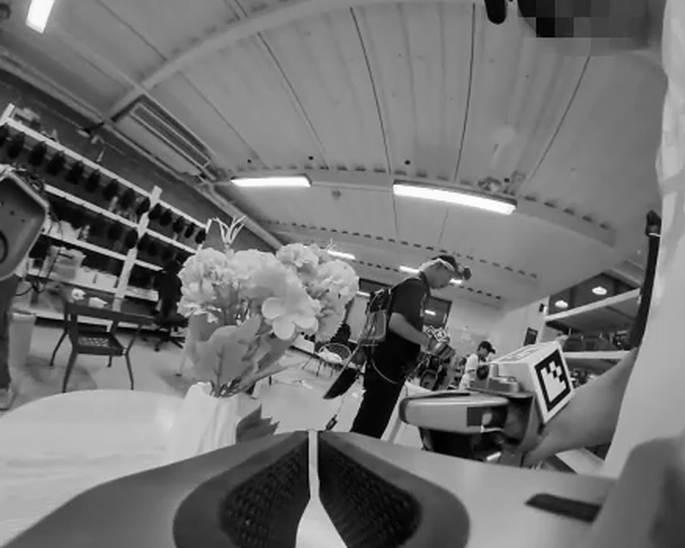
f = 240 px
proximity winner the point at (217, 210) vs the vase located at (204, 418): the vase located at (204, 418)
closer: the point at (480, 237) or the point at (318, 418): the point at (318, 418)
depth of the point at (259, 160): 3.1 meters
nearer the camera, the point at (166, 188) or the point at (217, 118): the point at (217, 118)
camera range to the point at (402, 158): 2.5 meters
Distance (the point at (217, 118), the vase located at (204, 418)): 3.3 meters
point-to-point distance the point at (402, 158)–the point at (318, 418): 3.0 meters
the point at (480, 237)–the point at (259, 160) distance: 3.3 meters
